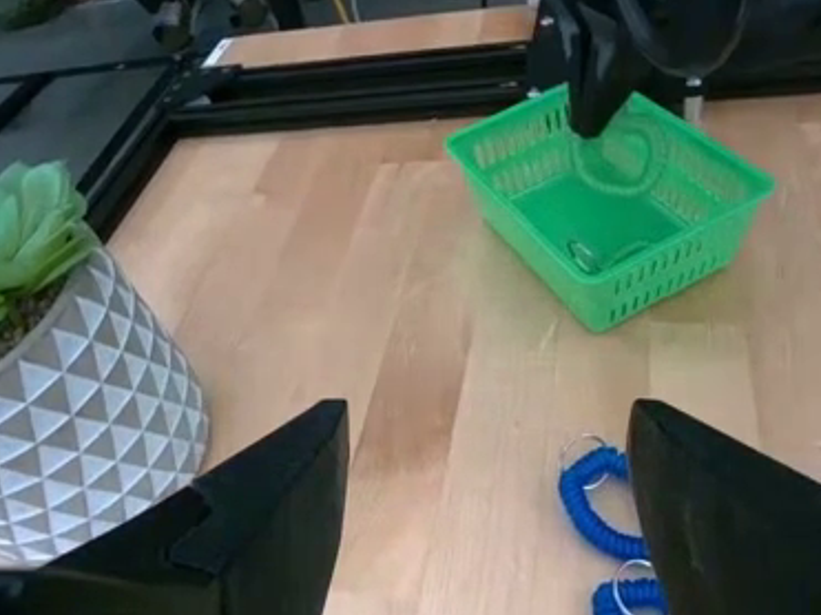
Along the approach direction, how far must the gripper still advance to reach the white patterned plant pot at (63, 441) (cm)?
16.0
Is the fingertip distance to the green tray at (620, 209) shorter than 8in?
no
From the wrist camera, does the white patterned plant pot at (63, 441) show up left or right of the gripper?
left
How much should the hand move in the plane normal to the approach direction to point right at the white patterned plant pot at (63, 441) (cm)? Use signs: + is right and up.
[-16.0, -9.4]
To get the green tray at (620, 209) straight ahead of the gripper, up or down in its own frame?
down
